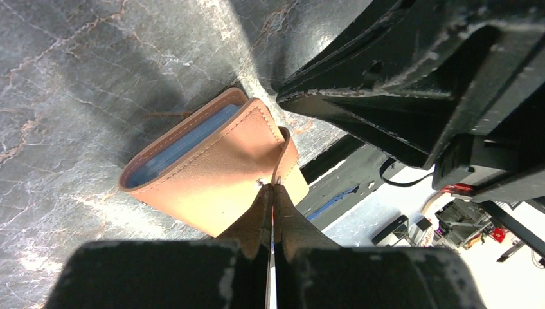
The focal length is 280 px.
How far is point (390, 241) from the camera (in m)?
0.54
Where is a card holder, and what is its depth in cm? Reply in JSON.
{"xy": [195, 175], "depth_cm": 13.3}
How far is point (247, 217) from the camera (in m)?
0.10
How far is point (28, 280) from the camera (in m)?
0.15
